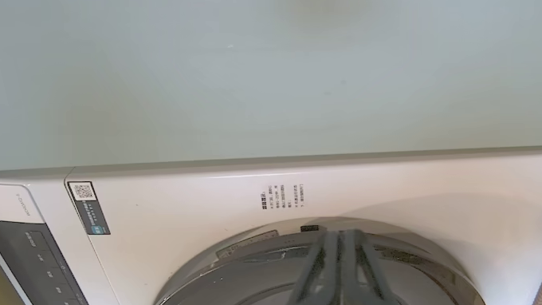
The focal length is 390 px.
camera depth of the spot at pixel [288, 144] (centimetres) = 39.3
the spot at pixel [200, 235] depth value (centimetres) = 44.7
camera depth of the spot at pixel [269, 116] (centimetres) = 38.2
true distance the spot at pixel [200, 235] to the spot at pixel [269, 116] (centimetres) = 16.1
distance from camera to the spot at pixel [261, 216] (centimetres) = 43.3
